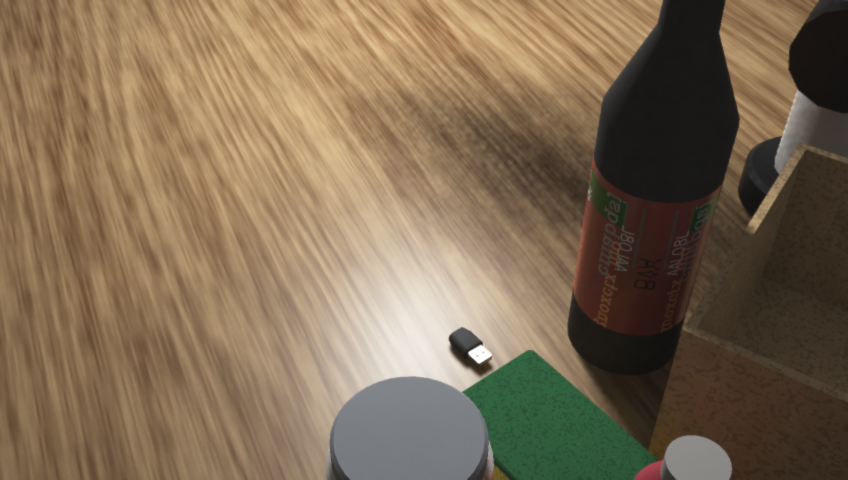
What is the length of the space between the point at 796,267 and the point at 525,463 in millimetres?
270

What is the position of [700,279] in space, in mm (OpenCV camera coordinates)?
(205, 29, 677)

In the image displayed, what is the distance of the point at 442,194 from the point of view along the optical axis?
751 mm

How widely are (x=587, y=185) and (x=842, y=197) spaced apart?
0.695ft

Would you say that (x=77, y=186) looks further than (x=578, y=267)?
Yes

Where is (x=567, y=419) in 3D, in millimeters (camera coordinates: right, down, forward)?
(85, 106, 540)

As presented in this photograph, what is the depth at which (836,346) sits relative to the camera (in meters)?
0.62

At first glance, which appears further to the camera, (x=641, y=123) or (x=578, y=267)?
(x=578, y=267)

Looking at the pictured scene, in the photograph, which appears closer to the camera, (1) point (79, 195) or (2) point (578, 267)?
(2) point (578, 267)

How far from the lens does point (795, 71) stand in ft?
2.09

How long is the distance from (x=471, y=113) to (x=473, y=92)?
0.04 metres

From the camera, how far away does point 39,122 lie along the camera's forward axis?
0.83m

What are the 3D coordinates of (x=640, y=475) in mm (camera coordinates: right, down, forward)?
(107, 117, 452)

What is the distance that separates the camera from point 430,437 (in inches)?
16.79

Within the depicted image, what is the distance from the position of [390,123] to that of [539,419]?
369 millimetres

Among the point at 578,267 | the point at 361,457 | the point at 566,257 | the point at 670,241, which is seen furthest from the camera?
the point at 566,257

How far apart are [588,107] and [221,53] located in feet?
1.21

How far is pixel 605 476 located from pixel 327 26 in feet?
1.98

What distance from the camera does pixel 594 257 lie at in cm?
56.3

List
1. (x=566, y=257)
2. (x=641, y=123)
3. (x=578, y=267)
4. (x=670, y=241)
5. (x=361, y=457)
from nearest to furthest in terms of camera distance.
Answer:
(x=361, y=457), (x=641, y=123), (x=670, y=241), (x=578, y=267), (x=566, y=257)

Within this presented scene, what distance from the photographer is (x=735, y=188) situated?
75.6 centimetres

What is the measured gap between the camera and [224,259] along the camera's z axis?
693 mm

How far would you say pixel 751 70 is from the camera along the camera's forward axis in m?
0.89
